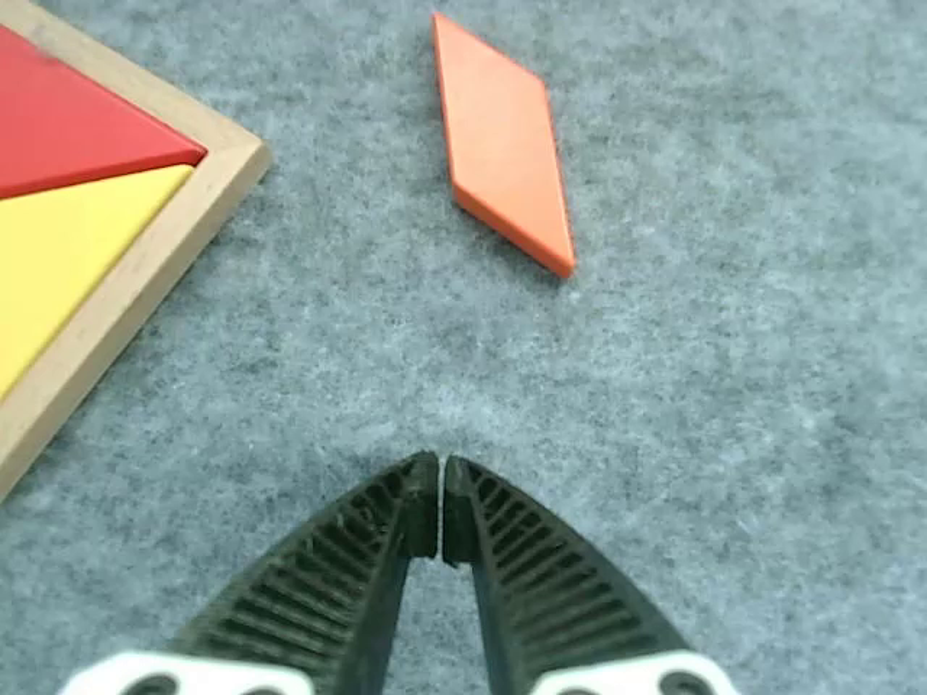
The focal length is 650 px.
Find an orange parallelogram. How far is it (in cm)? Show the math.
Location: (507, 184)
Edges: (449, 154), (554, 136)
Apparent span = sqrt((554 - 449)^2 + (154 - 136)^2) = 107 px
Actual span: about 2.5 cm
Depth = focal length * actual span / apparent span = 650 * 2.5 / 107 = 15.2 cm
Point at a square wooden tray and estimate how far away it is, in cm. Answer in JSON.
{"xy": [47, 394], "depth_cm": 14.1}
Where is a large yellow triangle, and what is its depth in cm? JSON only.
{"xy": [63, 235], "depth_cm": 15.0}
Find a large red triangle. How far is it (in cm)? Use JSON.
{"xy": [68, 133], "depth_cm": 15.6}
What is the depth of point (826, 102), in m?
0.166
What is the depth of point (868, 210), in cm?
15.7
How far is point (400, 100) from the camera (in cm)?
16.9
